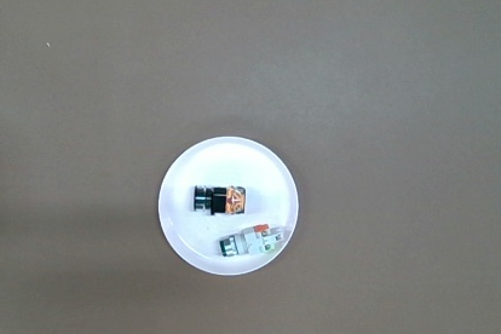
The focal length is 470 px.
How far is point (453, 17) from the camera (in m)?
0.60
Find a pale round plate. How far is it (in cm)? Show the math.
Pixel: (222, 161)
Endpoints: (159, 206), (298, 206)
Span in pixels = 298 - 159 = 139 px
Actual span ~ 18.5 cm
Distance from the camera = focal length * actual span / span in pixels = 470 * 18.5 / 139 = 62.6 cm
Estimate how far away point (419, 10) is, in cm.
60.0
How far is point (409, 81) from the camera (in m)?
0.61
